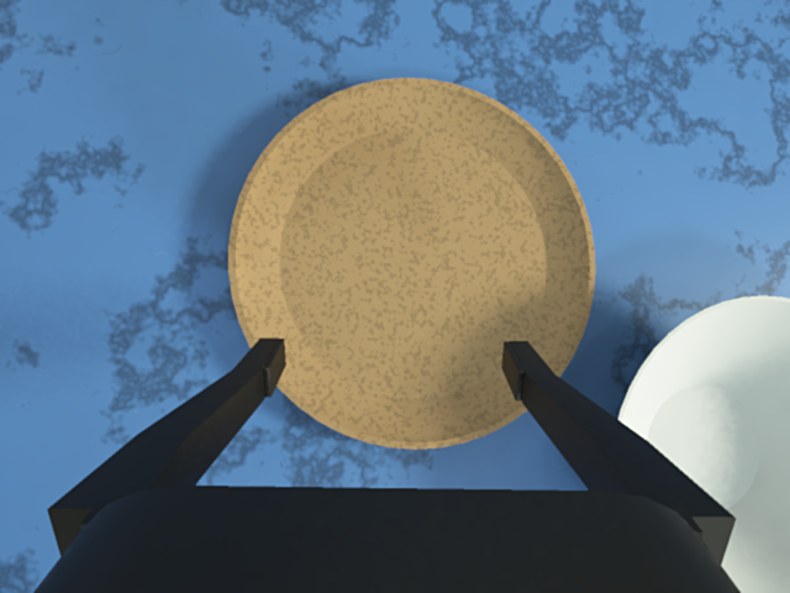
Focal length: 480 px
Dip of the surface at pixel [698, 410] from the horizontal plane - 0°
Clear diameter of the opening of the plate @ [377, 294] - 5.8 inches
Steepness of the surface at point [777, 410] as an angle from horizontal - 41°
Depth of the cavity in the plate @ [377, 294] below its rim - 0.3 inches
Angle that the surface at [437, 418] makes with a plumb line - 65°
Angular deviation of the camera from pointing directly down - 9°
